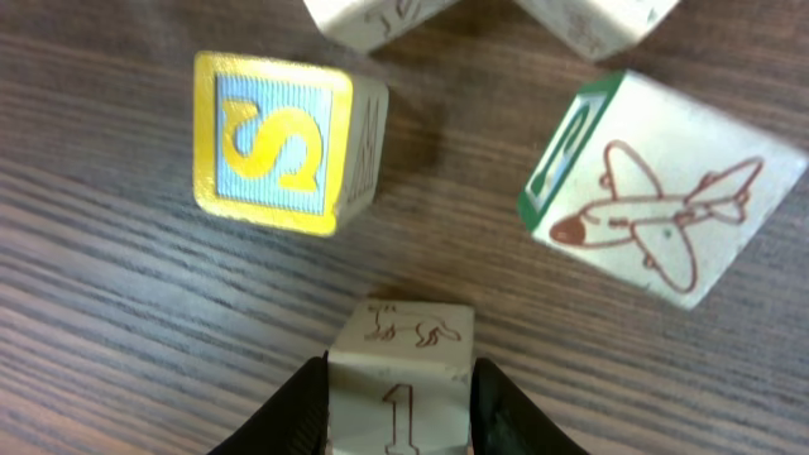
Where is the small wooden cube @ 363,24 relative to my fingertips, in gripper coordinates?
0.006 m left / 0.074 m up / 0.009 m forward.
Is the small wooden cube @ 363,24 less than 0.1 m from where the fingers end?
Yep.
